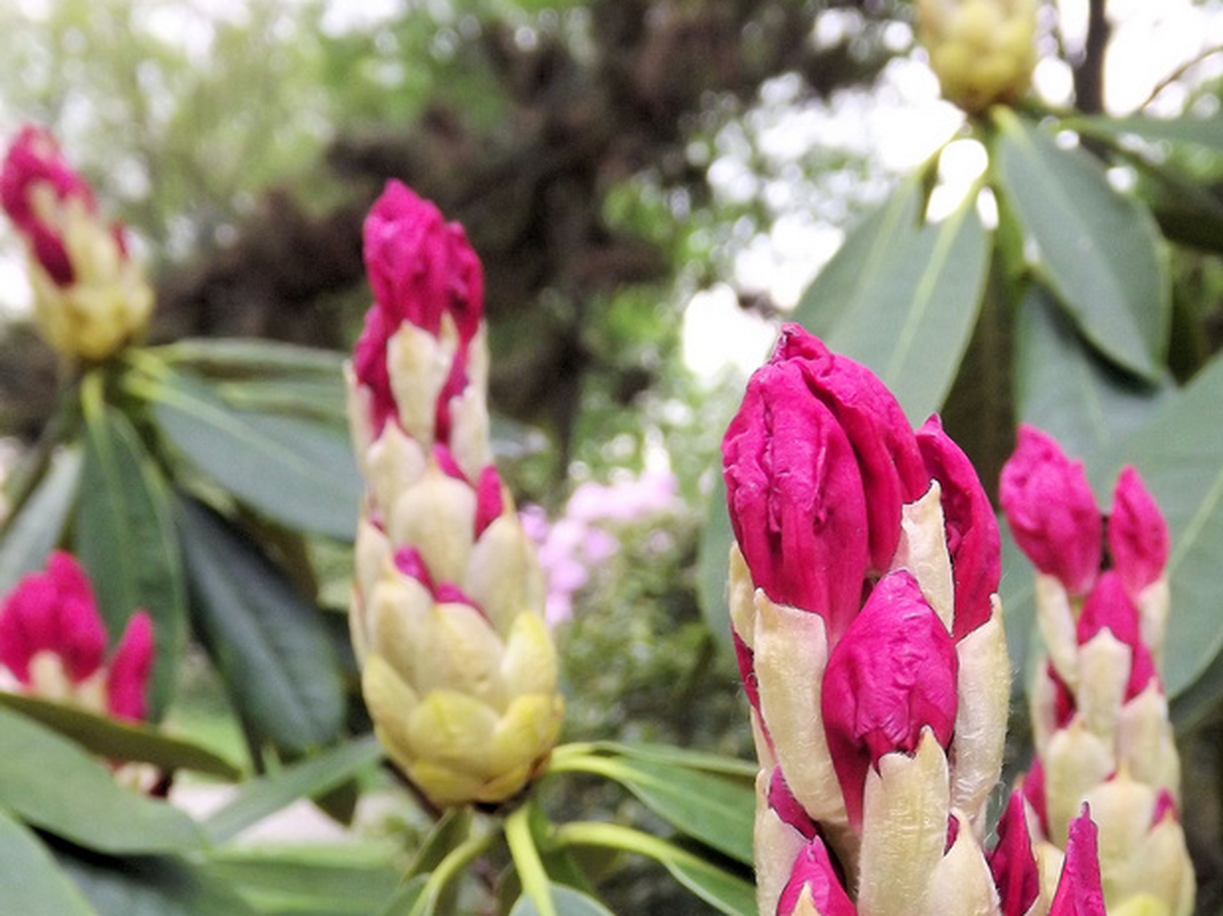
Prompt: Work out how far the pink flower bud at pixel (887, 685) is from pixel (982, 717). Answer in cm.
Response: About 1.4 centimetres apart.

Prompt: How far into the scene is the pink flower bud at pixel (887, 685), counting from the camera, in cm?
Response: I'd estimate 16.3 centimetres.

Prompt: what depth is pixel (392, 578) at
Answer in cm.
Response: Around 25.7 centimetres.

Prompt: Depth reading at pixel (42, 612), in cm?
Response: Somewhere near 34.8 centimetres.

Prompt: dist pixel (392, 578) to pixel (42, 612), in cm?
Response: The distance is about 12.4 centimetres.

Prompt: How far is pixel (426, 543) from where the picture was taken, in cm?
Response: 26.1 centimetres.

